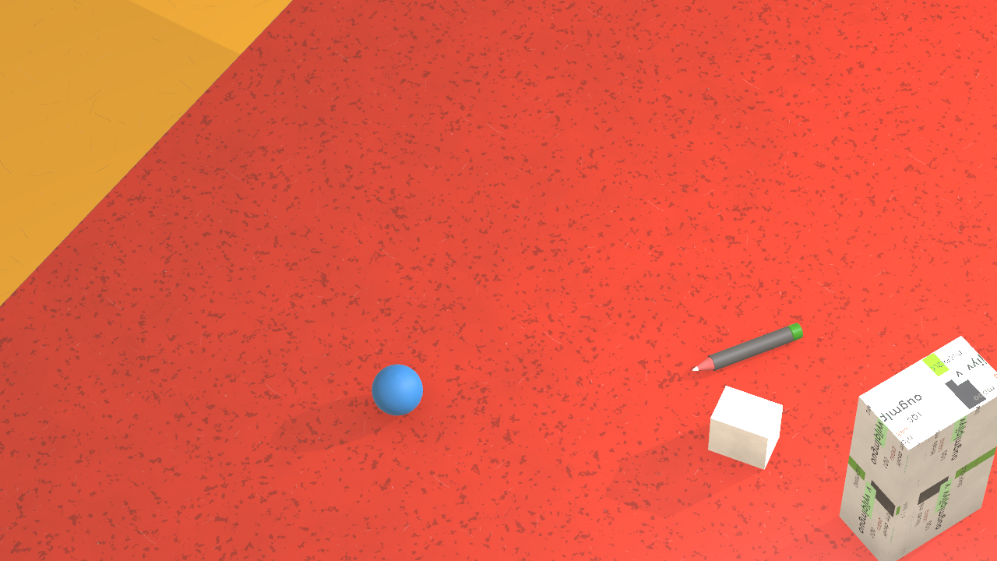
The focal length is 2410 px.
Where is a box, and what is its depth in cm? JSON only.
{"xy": [921, 451], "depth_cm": 180.4}
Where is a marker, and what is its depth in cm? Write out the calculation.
Location: (751, 348)
Edge pixels: (692, 370), (802, 329)
Apparent size = √((802 - 692)² + (370 - 329)²) = 117 px
True size ≈ 10.2 cm
Depth = focal length · true size / apparent size = 2410 · 10.2 / 117 = 210.1 cm
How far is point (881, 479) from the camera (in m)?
1.853
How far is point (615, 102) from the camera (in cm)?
223.1
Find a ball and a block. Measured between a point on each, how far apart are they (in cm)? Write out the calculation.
Ball: at (397, 389), depth ≈ 199.4 cm
Block: at (745, 427), depth ≈ 195.4 cm
Difference in the image plane ≈ 28.5 cm
Depth difference = 199.4 - 195.4 = 4.0 cm
Total distance = √(difference in the image plane² + depth difference²) = √(28.5² + 4.0²) = 28.8 cm
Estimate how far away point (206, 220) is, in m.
2.158
